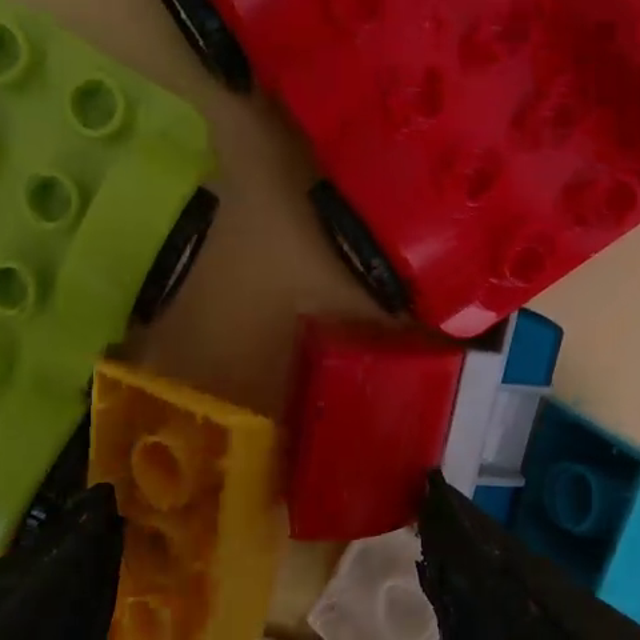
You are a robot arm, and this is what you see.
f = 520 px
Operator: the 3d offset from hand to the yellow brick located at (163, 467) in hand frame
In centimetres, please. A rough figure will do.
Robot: 2 left, 1 up, 0 back
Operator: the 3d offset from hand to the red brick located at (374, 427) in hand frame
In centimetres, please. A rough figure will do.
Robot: 2 right, 2 up, 0 forward
